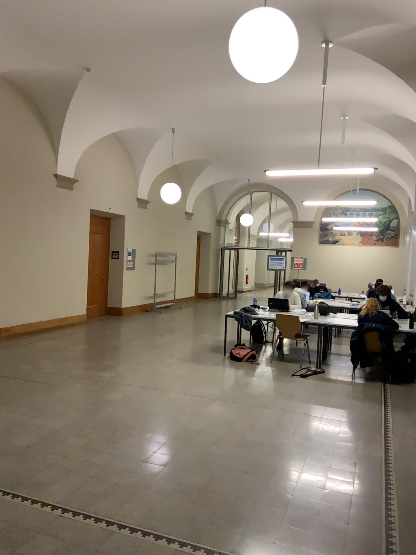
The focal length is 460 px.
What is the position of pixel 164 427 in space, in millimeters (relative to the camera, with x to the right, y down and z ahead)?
(-405, 1485, 4395)

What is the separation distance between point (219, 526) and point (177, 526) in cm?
25

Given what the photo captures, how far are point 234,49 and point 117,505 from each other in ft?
10.3

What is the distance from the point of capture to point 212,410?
4934 mm

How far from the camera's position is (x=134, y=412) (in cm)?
475

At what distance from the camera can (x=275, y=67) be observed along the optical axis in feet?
10.6

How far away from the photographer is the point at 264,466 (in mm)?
3664

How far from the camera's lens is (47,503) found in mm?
2988

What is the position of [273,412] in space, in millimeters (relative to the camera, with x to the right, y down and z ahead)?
(704, 1502, 4926)

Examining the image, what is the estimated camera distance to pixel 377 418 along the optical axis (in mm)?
4840

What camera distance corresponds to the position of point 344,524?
9.60ft

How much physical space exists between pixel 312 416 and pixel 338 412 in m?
0.34

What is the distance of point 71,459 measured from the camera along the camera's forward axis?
11.9 feet

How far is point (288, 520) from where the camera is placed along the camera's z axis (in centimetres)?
294

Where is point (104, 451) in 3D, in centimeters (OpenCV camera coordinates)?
(-85, 148, 381)
